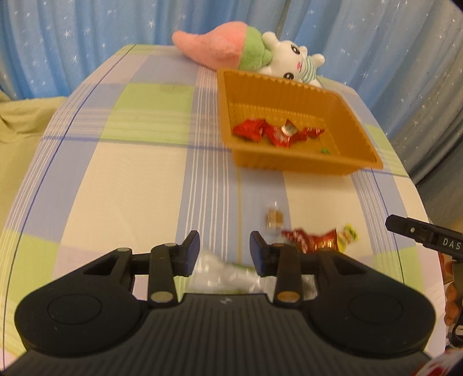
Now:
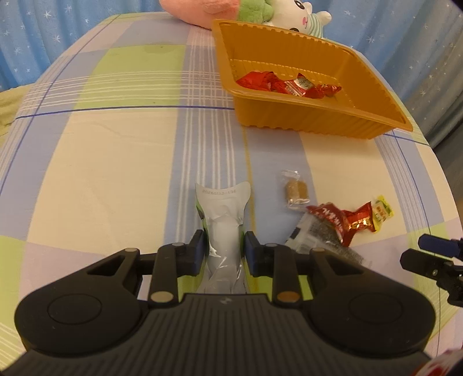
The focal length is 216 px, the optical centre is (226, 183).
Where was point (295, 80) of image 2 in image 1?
[283, 127]
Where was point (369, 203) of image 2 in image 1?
[335, 229]
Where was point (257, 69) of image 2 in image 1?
[253, 115]
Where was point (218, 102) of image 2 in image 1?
[218, 144]
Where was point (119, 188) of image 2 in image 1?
[141, 209]
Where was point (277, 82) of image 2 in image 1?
[267, 128]
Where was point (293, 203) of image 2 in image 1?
[271, 227]
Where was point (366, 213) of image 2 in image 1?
[331, 236]
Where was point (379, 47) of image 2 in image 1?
[372, 82]
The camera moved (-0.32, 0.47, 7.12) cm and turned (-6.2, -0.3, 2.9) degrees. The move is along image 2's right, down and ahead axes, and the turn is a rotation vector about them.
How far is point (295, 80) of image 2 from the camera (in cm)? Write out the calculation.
Match in image 1: (283, 127)
Lens distortion: too large to triangulate
Depth by eye ~ 25.2 cm
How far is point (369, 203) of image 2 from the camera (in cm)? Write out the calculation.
Match in image 1: (335, 229)
Lens distortion: too large to triangulate
Depth by eye ~ 19.9 cm
